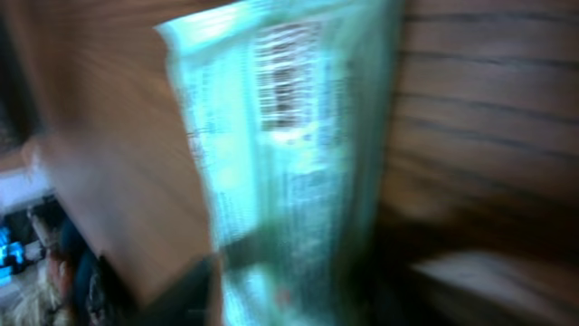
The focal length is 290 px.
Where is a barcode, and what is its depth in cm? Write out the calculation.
Position in the image: (286, 43)
Edges: (288, 24), (288, 130)
Apparent size = 130 - 24 = 106 px
True size: about 2.5 cm
Depth = focal length * true size / apparent size = 290 * 2.5 / 106 = 6.8 cm
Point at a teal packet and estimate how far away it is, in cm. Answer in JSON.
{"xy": [280, 63], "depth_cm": 6.9}
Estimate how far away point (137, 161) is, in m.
0.220
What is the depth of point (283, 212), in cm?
8.0
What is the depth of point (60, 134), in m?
0.398
